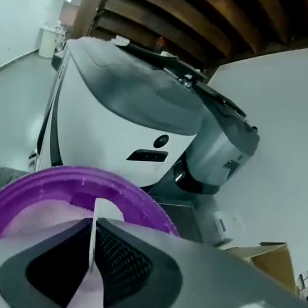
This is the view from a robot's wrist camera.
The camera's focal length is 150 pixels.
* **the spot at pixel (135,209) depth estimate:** 15 cm
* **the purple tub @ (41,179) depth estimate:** 10 cm
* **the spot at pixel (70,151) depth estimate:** 41 cm
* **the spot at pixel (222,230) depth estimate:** 80 cm
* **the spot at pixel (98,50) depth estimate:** 35 cm
